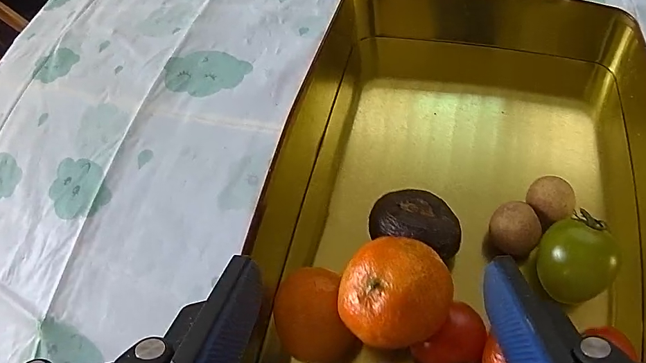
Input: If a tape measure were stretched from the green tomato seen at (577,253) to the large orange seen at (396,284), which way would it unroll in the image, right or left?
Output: left
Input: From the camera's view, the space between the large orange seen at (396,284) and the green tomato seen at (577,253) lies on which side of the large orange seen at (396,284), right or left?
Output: right
